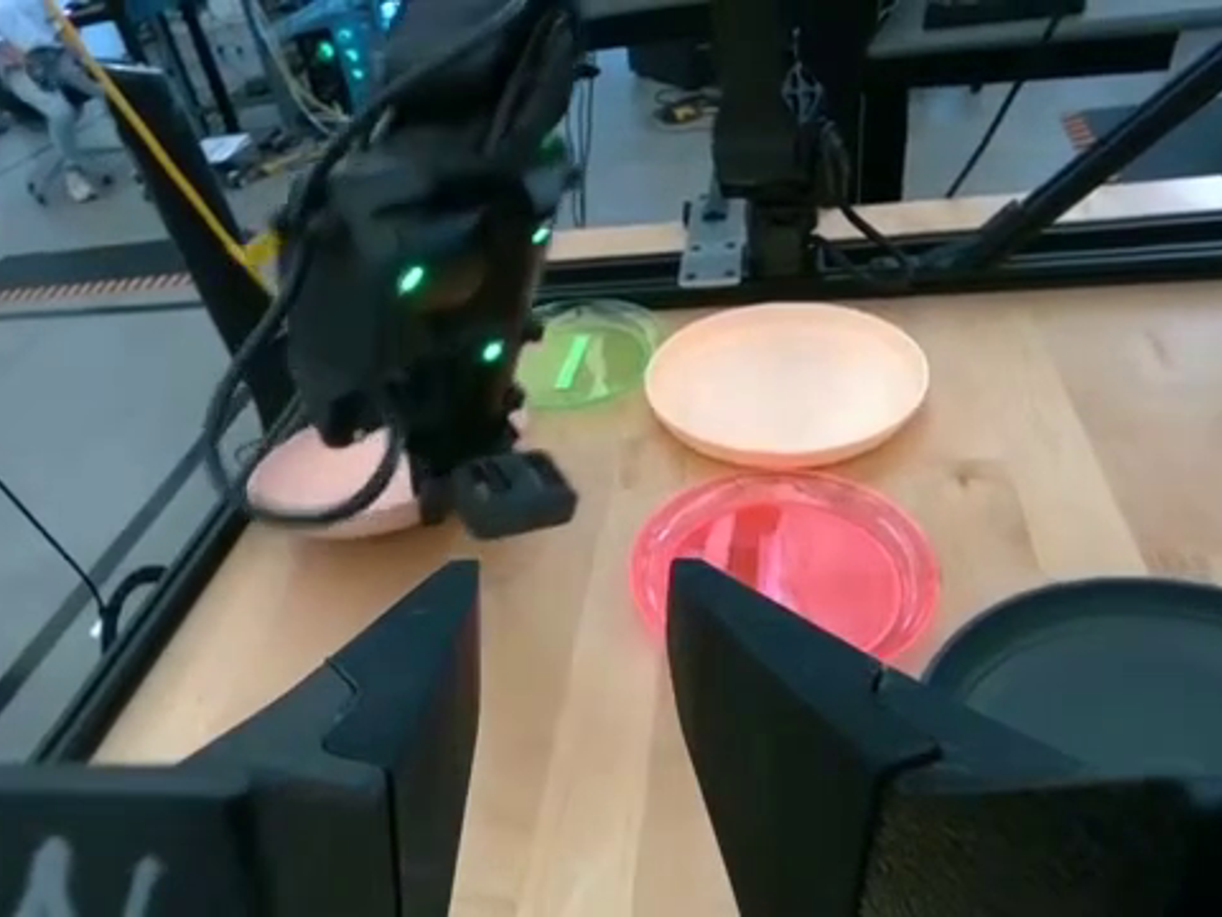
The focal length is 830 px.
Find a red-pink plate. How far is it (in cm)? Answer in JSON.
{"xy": [787, 554], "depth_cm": 45.9}
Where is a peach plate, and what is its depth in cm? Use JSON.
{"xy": [787, 378], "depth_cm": 58.4}
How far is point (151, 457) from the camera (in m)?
2.308
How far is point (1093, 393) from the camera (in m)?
0.514
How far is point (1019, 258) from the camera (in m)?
0.622
